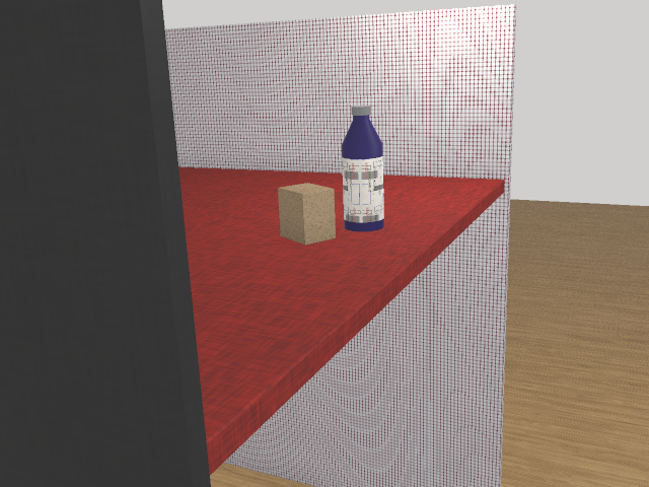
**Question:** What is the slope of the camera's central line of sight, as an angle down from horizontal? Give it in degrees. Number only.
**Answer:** 16

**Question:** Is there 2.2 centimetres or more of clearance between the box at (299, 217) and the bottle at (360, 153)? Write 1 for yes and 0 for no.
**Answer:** 1

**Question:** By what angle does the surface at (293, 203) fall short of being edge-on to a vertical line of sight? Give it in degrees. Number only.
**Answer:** 0

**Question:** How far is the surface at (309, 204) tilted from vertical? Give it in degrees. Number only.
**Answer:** 0

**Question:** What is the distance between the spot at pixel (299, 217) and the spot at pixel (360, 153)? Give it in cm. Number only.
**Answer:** 13.9

